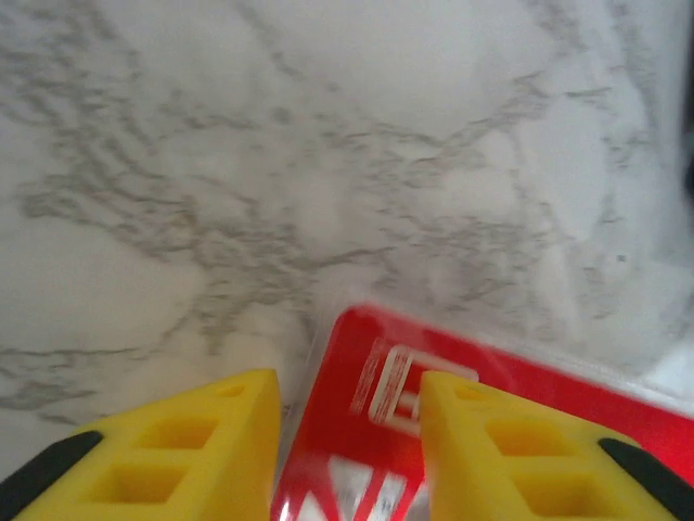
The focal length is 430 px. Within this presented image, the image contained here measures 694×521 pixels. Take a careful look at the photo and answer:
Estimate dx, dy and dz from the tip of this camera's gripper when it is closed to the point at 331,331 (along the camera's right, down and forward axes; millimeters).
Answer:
(-4, -12, 9)

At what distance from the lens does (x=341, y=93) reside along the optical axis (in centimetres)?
9.5

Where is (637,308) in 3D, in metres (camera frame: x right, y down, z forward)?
(0.131, 0.023, 0.189)

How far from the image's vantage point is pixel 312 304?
101 mm

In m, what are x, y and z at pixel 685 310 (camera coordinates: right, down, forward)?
(0.177, 0.027, 0.218)

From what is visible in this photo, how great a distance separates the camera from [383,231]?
0.108 m

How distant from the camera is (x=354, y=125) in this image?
98 mm

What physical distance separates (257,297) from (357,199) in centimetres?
3.3

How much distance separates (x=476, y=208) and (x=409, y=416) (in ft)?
0.202

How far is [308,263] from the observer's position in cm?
9.8

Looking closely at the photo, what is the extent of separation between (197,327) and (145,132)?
39 millimetres

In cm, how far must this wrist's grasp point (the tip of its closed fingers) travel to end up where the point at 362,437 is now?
1.5

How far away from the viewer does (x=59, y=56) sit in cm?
6.8

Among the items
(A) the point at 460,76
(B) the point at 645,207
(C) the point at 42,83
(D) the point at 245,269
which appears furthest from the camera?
(B) the point at 645,207

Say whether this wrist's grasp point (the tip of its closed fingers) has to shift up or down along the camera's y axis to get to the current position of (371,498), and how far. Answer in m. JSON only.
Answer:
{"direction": "down", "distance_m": 0.029}

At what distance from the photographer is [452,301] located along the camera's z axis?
0.126 m

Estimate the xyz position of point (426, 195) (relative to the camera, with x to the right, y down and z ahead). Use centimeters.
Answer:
(2.2, -1.7, 11.3)

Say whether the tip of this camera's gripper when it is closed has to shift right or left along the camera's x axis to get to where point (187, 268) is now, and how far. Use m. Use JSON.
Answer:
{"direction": "left", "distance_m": 0.032}

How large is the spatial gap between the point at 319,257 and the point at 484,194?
5.7cm

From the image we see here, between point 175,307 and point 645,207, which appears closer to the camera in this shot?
point 175,307

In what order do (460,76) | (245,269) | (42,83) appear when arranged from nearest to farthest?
1. (42,83)
2. (245,269)
3. (460,76)

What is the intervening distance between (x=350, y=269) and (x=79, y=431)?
63mm

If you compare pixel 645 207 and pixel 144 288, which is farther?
pixel 645 207

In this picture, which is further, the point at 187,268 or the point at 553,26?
the point at 553,26

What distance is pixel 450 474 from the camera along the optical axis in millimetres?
70

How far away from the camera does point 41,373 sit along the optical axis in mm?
74
